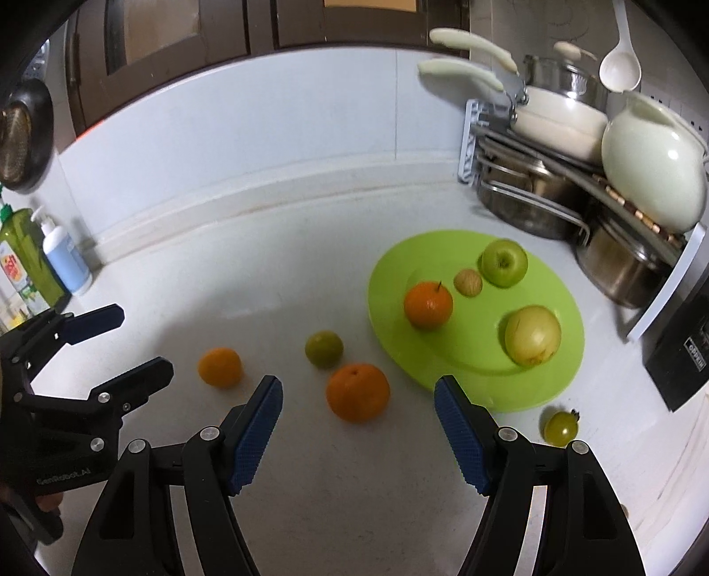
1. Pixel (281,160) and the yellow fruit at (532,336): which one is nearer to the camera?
Closer: the yellow fruit at (532,336)
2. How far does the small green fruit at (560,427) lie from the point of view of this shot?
14.1 centimetres or so.
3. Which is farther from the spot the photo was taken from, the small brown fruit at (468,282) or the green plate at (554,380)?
The small brown fruit, by depth.
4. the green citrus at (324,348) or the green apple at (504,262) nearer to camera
I'd say the green citrus.
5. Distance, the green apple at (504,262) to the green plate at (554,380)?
Somewhere around 12.1 centimetres.
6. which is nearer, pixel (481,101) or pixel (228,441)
Pixel (228,441) is closer.
